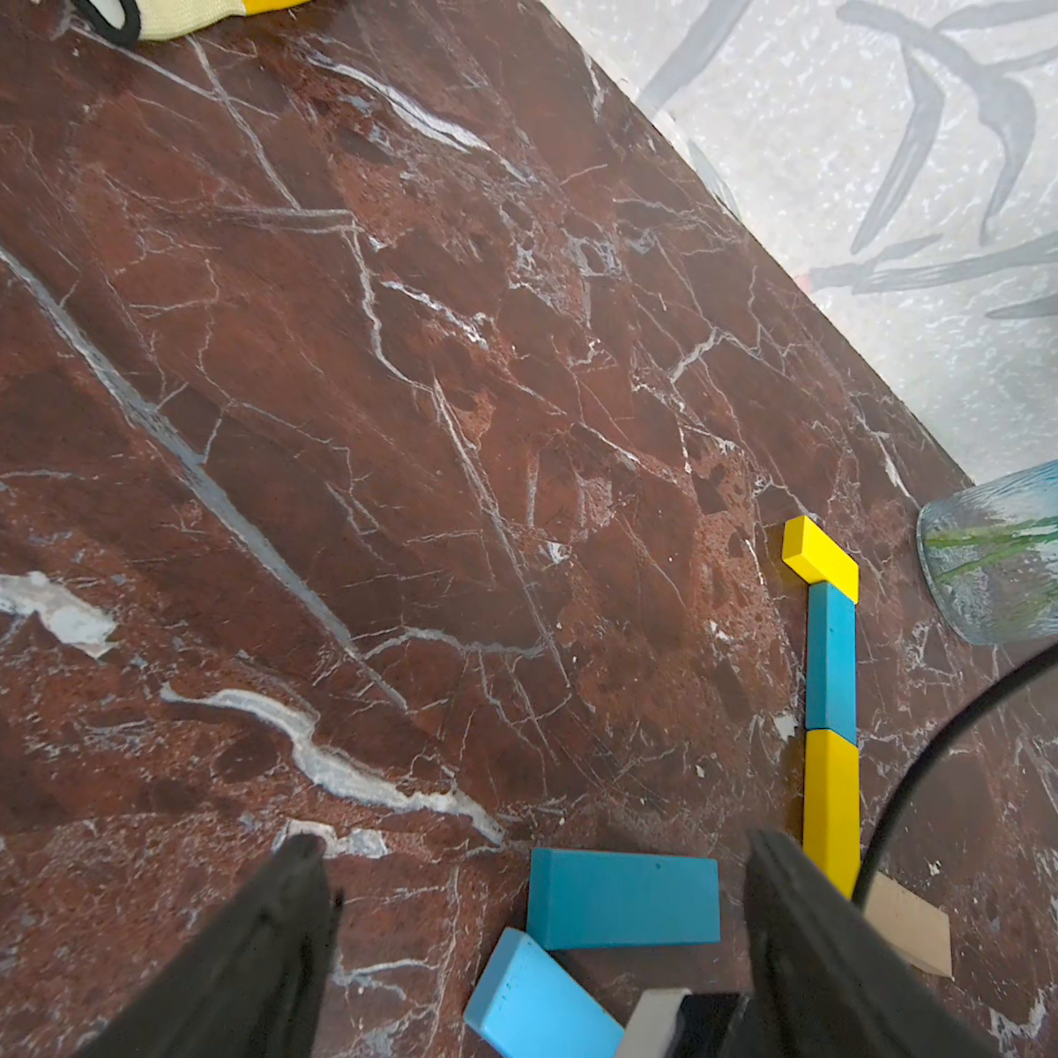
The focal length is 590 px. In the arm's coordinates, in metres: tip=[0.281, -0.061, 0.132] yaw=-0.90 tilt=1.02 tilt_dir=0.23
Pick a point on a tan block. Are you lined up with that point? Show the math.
Tan block: pixel (908, 923)
Spot straight below the gripper: (311, 833)
Offset right in the picture ≈ 0.326 m
Offset up in the picture ≈ -0.052 m
Picture right, in the arm's axes = (cos(yaw), sin(yaw)) = (cos(-0.90), sin(-0.90)) = (0.622, -0.783)
Picture up, in the arm's axes = (-sin(yaw), cos(yaw)) = (0.783, 0.622)
Move = offset right × picture right + offset up × picture up = 0.326 × (0.622, -0.783) + (-0.052) × (0.783, 0.622) = (0.162, -0.288) m
New position = tip + move = (0.281, -0.061) + (0.162, -0.288) = (0.443, -0.349) m
Length of the move = √(0.162² + (-0.288)²) = 0.330 m
Lined up (within 0.02 m)? 0.330 ≥ 0.02, so no
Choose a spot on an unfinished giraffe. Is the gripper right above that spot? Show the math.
Unfinished giraffe: pixel (830, 659)
Spot straight below the gripper: (311, 833)
Offset right in the picture ≈ 0.290 m
Offset up in the picture ≈ 0.081 m
Picture right, in the arm's axes = (cos(yaw), sin(yaw)) = (cos(-0.90), sin(-0.90)) = (0.622, -0.783)
Picture up, in the arm's axes = (-sin(yaw), cos(yaw)) = (0.783, 0.622)
Move = offset right × picture right + offset up × picture up = 0.290 × (0.622, -0.783) + 0.081 × (0.783, 0.622) = (0.244, -0.177) m
New position = tip + move = (0.281, -0.061) + (0.244, -0.177) = (0.525, -0.238) m
Length of the move = √(0.244² + (-0.177)²) = 0.301 m
Lined up (within 0.02 m)? 0.301 ≥ 0.02, so no
